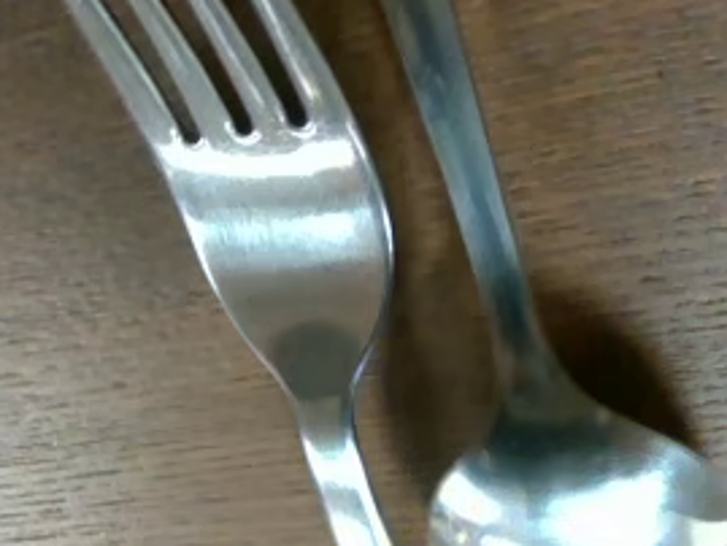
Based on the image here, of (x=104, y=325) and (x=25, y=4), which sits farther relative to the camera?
(x=104, y=325)

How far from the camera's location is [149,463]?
140 millimetres

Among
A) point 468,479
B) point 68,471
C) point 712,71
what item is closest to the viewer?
point 712,71

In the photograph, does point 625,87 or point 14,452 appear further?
point 14,452

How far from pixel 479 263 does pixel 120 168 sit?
0.048 m

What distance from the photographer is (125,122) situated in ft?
0.364

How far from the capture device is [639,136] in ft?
0.323

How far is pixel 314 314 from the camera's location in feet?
0.359

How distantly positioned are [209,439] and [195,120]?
5.5cm

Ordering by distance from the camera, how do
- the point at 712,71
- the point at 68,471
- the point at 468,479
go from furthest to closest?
the point at 68,471
the point at 468,479
the point at 712,71

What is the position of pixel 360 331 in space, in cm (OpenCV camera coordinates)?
(0.0, 0.7, 11.0)

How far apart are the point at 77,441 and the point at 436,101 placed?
0.271 ft

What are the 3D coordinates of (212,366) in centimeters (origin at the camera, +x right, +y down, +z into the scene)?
(-2.2, 1.3, 12.8)

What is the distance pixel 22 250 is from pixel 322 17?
0.184 feet

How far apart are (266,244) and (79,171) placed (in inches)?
1.14

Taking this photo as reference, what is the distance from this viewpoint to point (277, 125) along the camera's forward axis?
9.9cm

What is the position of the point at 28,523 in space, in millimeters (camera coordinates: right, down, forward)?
(-58, 44, 154)

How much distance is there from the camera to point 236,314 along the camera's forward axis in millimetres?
112

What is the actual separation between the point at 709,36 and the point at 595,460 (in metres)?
0.055

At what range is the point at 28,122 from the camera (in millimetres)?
114

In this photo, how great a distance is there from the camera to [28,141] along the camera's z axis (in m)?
0.115

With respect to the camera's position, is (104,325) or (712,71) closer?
(712,71)

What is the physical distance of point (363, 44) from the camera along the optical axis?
3.92 inches
